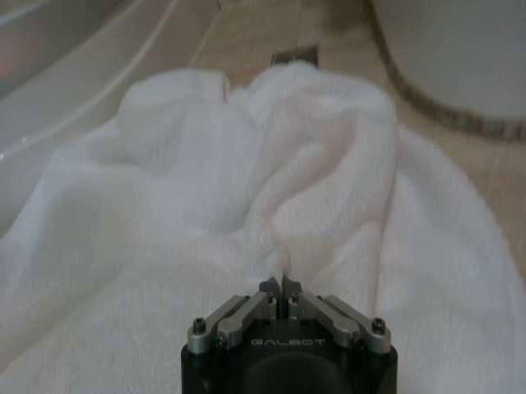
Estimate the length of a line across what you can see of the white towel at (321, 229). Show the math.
True size ≈ 59.2 cm
Endpoints: (11, 229), (498, 229)
Size in pixels = 498 - 11 = 487 px
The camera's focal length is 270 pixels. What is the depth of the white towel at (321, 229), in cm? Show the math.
Distance from the camera = focal length * true size / size in pixels = 270 * 59.2 / 487 = 32.8 cm
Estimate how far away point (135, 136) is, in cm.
38.7
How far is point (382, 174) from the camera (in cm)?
26.5
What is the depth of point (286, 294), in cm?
19.1
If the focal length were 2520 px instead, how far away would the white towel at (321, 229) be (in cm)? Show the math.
Distance from the camera = focal length * true size / size in pixels = 2520 * 59.2 / 487 = 306.3 cm
